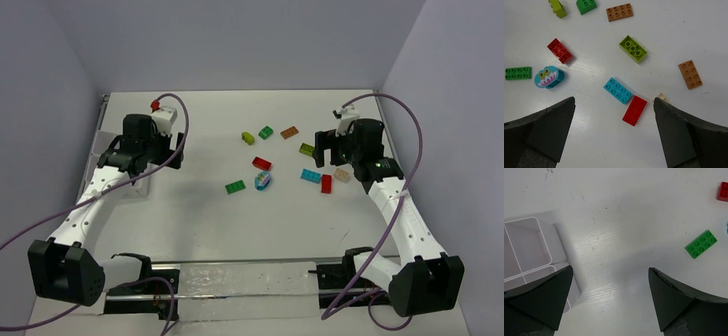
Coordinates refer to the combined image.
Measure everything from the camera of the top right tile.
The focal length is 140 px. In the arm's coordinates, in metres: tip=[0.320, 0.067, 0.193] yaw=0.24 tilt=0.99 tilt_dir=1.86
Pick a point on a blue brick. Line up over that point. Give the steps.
Blue brick: pixel (617, 90)
Spot straight below the gripper: (623, 99)
Offset right in the image: about -0.012 m
Offset up in the image: about 0.020 m
Image right, in the arm's axes = (cos(yaw), sin(yaw)) = (cos(0.24), sin(0.24)) = (0.971, 0.238)
Image up, in the arm's axes = (-sin(yaw), cos(yaw)) = (-0.238, 0.971)
Move = offset right * image right + offset up * image up = -0.012 * (0.971, 0.238) + 0.020 * (-0.238, 0.971) = (-0.016, 0.017) m
Target = tip + move = (0.320, 0.067) + (-0.016, 0.017) = (0.304, 0.084) m
Length of the move = sqrt((-0.016)^2 + 0.017^2) = 0.023 m
Already lined up (within 0.02 m)? 0.023 >= 0.02, so no
